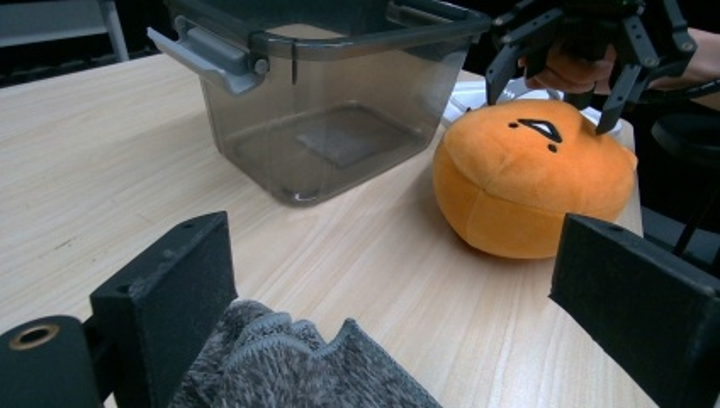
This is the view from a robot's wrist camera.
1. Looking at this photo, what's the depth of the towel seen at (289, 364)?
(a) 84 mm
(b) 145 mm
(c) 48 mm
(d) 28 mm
(b) 145 mm
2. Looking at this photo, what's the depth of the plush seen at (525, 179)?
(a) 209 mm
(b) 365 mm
(a) 209 mm
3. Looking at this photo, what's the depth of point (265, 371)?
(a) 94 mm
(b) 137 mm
(b) 137 mm
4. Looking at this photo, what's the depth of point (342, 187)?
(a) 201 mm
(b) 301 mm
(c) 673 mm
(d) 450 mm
(b) 301 mm
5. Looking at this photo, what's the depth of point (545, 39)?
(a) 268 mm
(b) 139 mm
(a) 268 mm
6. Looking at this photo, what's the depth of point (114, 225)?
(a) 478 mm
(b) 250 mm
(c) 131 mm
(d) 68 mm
(b) 250 mm
